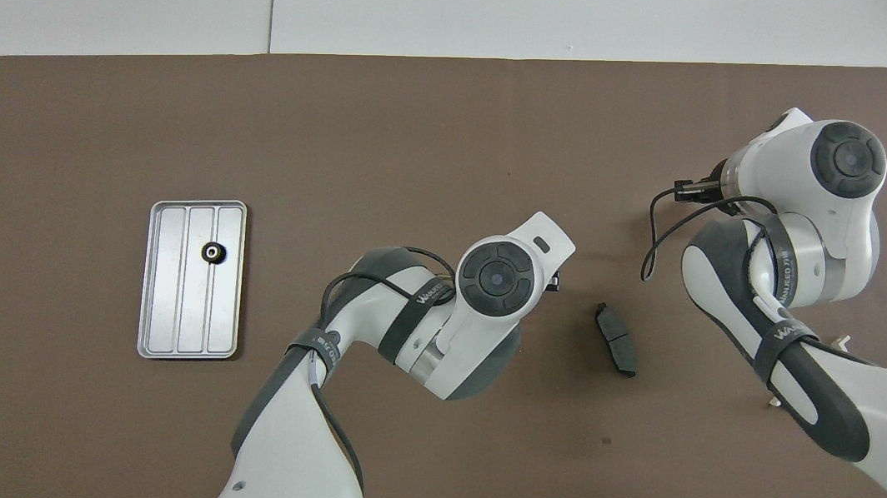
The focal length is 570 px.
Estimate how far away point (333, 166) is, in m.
0.900
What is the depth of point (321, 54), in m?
0.927
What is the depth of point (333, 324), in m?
0.514
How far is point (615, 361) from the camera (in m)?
0.859
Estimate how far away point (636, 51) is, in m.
0.937
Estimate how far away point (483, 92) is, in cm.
92.5
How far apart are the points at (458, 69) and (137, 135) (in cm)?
52.1
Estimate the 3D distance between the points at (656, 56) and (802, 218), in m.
0.504
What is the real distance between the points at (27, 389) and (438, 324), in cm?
72.3
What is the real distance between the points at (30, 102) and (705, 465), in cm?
121.0
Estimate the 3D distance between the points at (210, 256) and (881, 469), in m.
0.866
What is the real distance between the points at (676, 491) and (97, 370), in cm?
88.0
